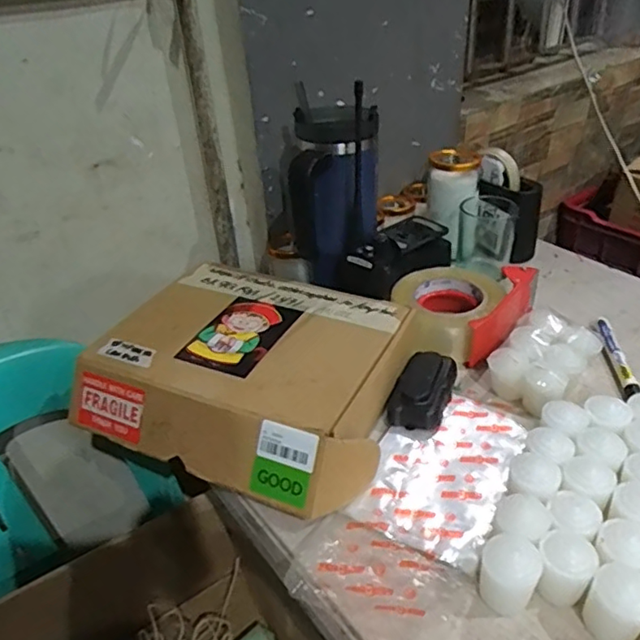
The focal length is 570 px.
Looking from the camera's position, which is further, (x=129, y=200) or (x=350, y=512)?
(x=129, y=200)

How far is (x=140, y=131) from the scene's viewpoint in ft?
2.069

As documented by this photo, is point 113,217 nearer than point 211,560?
Yes

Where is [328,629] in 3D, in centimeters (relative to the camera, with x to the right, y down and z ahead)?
(0.6, 22.2, 40.8)

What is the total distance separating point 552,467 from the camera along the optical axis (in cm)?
45.7

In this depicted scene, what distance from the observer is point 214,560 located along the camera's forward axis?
2.403 ft

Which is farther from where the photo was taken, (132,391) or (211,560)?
(211,560)

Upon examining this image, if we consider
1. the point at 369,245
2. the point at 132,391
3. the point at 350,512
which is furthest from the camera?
the point at 369,245

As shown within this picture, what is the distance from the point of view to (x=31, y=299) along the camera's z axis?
62.4cm

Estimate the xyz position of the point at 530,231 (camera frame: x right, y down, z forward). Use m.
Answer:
(0.294, -0.124, 0.795)

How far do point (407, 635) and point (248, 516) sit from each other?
0.546ft

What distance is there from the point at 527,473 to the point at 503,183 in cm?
46.2

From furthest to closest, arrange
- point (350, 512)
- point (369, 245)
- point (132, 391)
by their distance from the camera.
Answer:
point (369, 245), point (132, 391), point (350, 512)

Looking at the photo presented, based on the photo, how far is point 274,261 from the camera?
28.77 inches

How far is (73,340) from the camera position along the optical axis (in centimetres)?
64.9

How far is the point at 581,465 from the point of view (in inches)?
18.06

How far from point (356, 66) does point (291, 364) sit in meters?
0.420

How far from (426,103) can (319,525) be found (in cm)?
61.9

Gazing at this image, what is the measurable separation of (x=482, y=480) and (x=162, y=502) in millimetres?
423

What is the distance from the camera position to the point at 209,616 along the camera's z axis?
699 mm

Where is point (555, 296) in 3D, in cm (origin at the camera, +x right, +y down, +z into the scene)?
(29.6, -3.0, 71.8)

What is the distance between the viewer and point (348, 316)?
578 millimetres

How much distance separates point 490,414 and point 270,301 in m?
0.250
